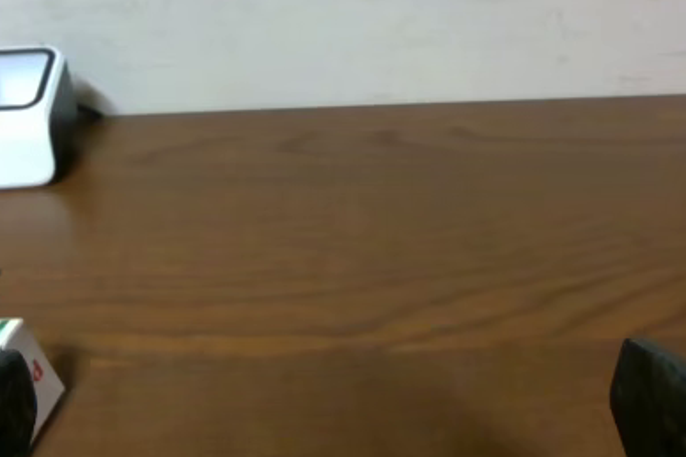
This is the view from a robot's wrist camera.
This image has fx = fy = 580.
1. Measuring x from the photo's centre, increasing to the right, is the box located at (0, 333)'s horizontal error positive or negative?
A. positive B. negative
B
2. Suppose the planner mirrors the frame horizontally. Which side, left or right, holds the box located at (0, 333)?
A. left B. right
B
